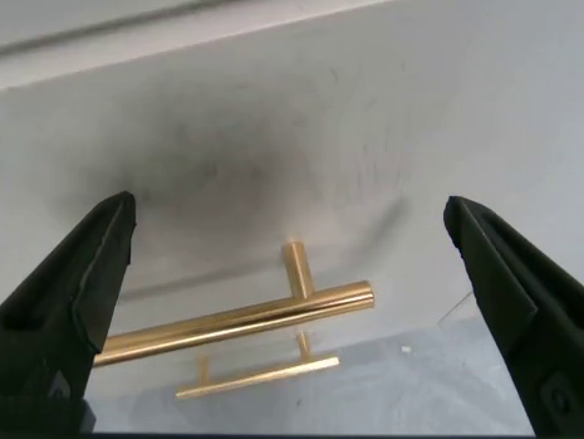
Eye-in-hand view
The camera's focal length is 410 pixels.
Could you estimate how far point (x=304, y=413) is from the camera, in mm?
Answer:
553 mm
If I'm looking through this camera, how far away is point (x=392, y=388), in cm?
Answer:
55.7 cm
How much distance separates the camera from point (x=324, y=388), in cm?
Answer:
56.5 cm
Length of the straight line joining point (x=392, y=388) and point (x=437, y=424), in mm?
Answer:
67 mm
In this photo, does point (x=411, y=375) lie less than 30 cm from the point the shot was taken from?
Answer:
no
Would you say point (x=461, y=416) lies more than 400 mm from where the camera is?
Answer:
yes
